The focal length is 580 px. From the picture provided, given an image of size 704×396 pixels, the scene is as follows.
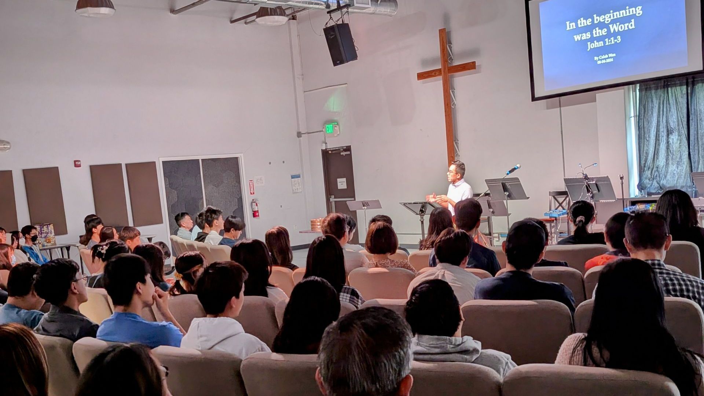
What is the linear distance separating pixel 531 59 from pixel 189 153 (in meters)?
6.21

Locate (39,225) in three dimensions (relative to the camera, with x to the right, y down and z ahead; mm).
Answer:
(-4846, 423, 8977)

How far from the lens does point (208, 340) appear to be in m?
2.39

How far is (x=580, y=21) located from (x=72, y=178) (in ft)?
26.6

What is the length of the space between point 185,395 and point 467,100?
8.38m

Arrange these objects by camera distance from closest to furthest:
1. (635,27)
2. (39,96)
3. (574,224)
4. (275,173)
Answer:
(574,224), (635,27), (39,96), (275,173)

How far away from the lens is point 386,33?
10.8m

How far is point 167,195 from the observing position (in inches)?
415

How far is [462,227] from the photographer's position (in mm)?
4480

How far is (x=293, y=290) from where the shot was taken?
2.18 meters

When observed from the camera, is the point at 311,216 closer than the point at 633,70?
No

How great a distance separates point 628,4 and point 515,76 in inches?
80.4

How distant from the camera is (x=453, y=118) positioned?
32.7ft

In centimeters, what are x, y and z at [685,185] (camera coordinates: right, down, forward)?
(435, -16, 755)

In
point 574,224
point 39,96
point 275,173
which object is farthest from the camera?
point 275,173

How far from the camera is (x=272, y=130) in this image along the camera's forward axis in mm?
11883

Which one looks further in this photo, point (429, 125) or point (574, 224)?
point (429, 125)

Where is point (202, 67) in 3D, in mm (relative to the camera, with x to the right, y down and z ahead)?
(-2825, -2471, 10961)

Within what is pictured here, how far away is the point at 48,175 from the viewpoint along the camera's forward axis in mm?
9195

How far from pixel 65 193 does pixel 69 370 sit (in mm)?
7798

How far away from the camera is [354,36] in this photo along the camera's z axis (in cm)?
1134

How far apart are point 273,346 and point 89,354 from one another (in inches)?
29.5

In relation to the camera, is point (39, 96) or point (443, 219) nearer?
point (443, 219)
